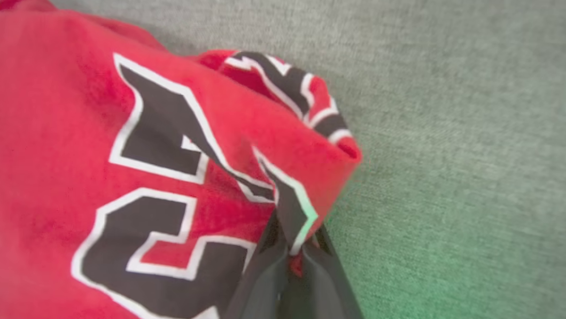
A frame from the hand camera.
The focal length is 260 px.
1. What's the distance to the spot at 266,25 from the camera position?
10.5 cm
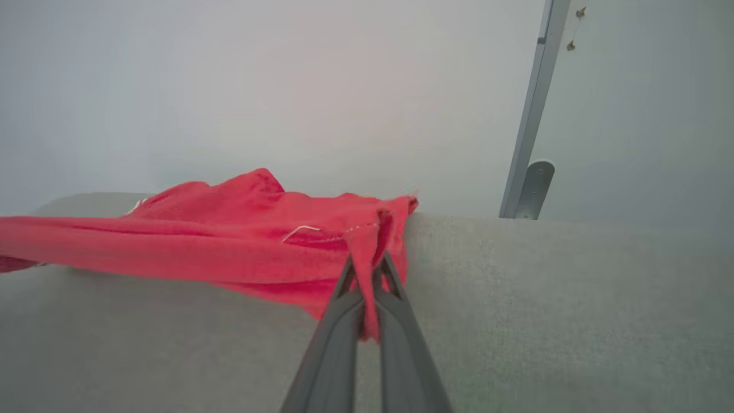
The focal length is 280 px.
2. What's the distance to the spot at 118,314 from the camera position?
26.2 cm
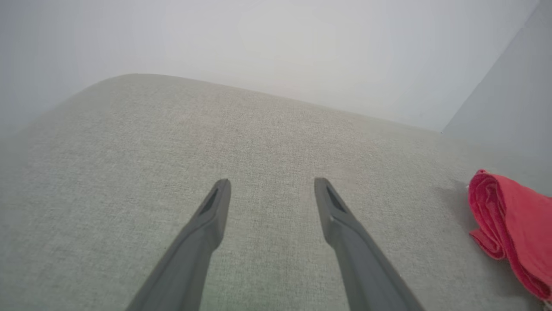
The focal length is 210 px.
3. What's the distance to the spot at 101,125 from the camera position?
25.2 cm
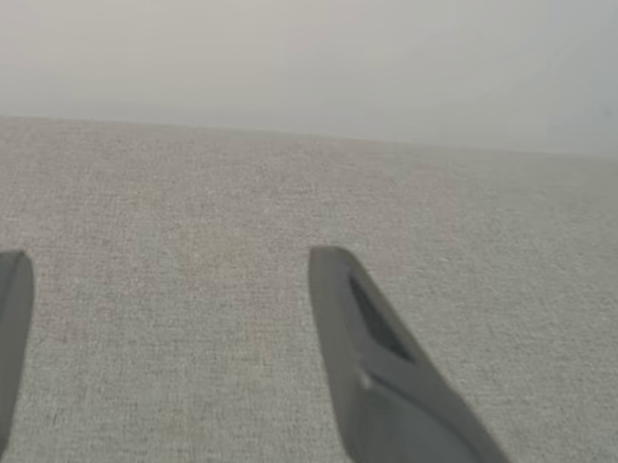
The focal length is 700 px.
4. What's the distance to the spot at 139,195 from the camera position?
40.4 cm
